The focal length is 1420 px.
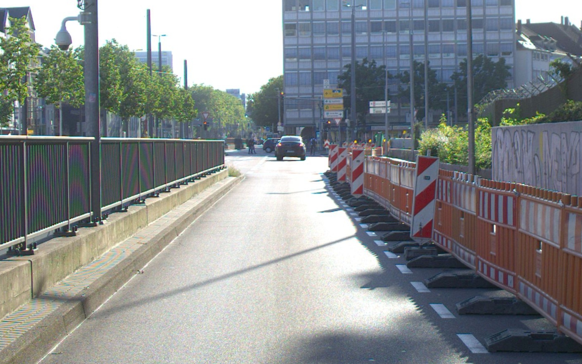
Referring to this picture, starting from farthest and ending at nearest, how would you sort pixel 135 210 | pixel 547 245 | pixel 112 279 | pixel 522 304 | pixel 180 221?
1. pixel 180 221
2. pixel 135 210
3. pixel 112 279
4. pixel 522 304
5. pixel 547 245

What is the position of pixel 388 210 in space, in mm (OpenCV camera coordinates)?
(1888, 544, 27422)

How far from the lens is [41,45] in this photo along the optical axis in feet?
154

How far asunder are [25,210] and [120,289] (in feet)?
5.85

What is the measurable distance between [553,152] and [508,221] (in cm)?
1288

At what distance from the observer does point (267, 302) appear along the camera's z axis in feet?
42.7

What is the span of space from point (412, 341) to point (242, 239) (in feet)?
33.5

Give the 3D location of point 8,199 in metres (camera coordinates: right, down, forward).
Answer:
(-2.23, 0.14, 11.20)

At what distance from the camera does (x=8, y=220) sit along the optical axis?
11206 mm

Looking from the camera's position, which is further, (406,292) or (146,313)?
(406,292)

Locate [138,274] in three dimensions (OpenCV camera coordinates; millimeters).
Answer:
(-1599, 967, 14905)

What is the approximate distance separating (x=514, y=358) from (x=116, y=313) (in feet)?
12.4

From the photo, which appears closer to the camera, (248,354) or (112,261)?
(248,354)

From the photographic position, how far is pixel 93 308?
11.8 metres

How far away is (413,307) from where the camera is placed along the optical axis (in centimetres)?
1283

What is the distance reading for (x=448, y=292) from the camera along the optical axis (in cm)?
1395

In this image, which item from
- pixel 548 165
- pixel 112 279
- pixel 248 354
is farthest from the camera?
pixel 548 165

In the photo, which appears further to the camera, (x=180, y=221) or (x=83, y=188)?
(x=180, y=221)

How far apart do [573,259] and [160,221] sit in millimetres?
12286

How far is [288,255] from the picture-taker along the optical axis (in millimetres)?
18115

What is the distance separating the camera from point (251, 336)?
10.8m

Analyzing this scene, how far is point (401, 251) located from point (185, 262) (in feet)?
10.2

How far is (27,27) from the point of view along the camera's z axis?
153 ft
